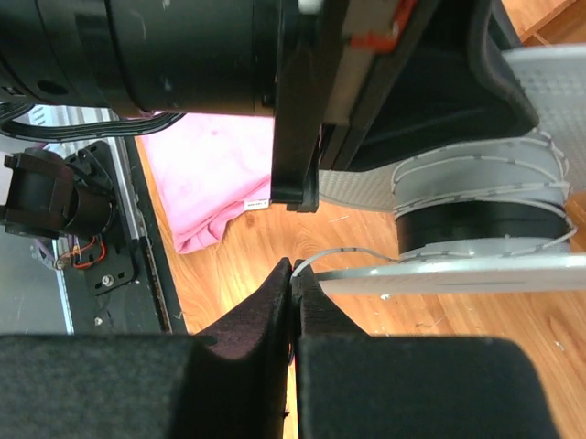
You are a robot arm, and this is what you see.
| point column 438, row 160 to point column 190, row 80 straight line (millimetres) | 115 |
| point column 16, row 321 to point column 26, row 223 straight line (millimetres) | 228 |
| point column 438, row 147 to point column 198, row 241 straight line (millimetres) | 361 |
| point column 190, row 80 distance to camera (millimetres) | 85 |
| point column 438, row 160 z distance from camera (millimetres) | 164 |
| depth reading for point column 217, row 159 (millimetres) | 458 |
